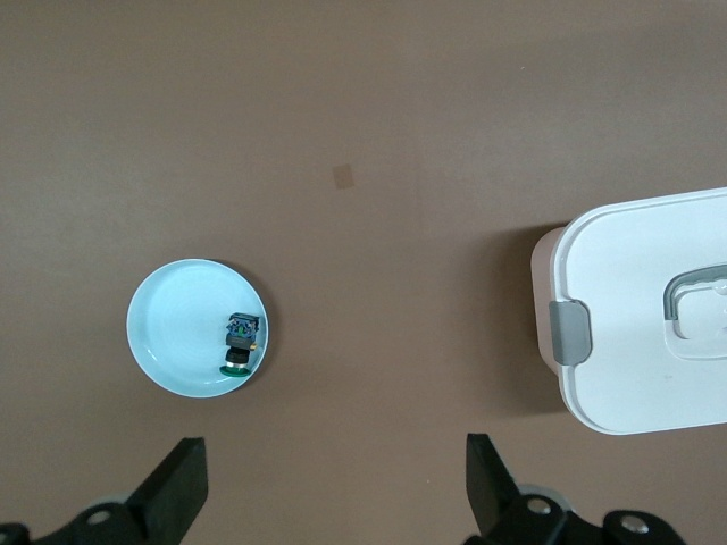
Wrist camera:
<question>How far is the blue plate at pixel (183, 329) from me, looking through this camera? (Unit: centimeters) Round it. Reply in plain English.</question>
<answer>59 cm, roughly.</answer>
<question>From this vantage point, how far off is point (27, 240)? (Unit: centimeters) Round it. Reply in plain English.</question>
<answer>Looks like 58 cm.</answer>
<question>Kindly provide the distance between the blue plate at pixel (183, 329) and the teal switch at pixel (241, 342). (Unit: centimeters) Round it. Reply in plain English.</question>
<answer>Somewhere around 9 cm.</answer>
<question>Could you tell me how far apart point (27, 240) and point (131, 166) really are? (Unit: centimeters) Round it. Reply in plain English.</question>
<answer>Roughly 17 cm in a straight line.</answer>
<question>The teal switch at pixel (241, 342) — depth? (Unit: centimeters) Round it. Reply in plain English.</question>
<answer>Roughly 56 cm from the viewpoint.</answer>
